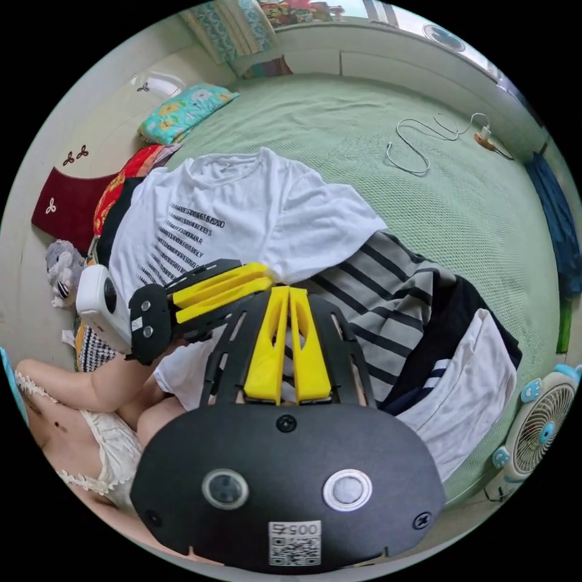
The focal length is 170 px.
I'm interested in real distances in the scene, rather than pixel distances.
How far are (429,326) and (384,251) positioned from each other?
0.103m

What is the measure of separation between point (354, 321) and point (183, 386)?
324mm

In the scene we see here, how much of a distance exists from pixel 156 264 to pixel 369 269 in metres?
0.452

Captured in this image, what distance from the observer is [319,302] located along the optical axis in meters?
0.102

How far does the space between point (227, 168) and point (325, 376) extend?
45.9 cm

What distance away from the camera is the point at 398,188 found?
0.760ft

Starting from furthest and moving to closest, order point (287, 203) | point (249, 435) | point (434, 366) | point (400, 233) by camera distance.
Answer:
point (287, 203) > point (400, 233) > point (434, 366) > point (249, 435)

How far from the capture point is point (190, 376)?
25.2 cm

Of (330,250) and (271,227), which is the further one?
(271,227)

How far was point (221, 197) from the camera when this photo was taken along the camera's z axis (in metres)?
0.309

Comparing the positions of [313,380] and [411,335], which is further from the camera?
[411,335]

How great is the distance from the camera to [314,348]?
7.6 centimetres

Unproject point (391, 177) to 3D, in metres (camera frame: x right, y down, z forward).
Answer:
(0.184, -0.216, 0.239)

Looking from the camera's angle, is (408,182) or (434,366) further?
(408,182)

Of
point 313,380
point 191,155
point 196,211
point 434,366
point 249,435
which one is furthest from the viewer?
point 191,155

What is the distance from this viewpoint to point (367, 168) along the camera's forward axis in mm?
253

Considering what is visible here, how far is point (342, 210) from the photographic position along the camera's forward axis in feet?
0.673

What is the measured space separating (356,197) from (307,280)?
14.6 centimetres

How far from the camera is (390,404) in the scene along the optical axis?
14.6cm

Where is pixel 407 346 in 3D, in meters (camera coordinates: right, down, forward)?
(0.120, 0.055, 0.149)

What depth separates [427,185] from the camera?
0.223 metres

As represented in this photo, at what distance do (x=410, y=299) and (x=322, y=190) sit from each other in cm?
19.6

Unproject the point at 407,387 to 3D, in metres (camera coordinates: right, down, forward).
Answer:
(0.125, 0.102, 0.144)
